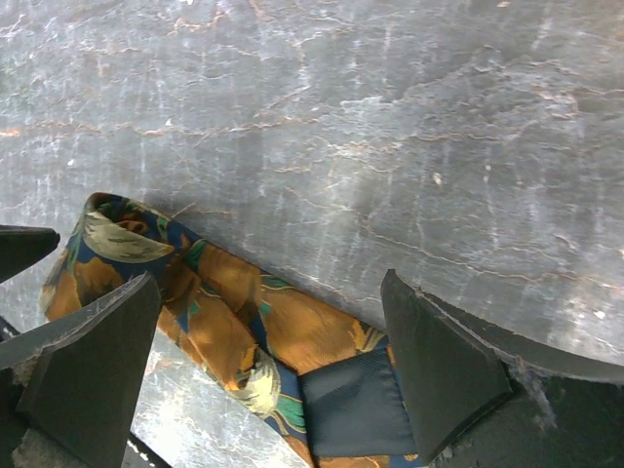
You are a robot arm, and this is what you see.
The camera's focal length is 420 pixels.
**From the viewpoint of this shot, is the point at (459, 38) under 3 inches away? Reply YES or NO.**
NO

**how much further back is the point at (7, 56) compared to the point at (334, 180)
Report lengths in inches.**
5.1

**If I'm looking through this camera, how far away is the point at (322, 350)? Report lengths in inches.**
8.3

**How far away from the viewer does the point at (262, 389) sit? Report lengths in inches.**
8.8

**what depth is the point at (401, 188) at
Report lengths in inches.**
7.8

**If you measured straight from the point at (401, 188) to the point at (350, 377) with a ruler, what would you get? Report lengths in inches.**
3.7

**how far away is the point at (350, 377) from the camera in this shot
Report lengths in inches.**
8.1

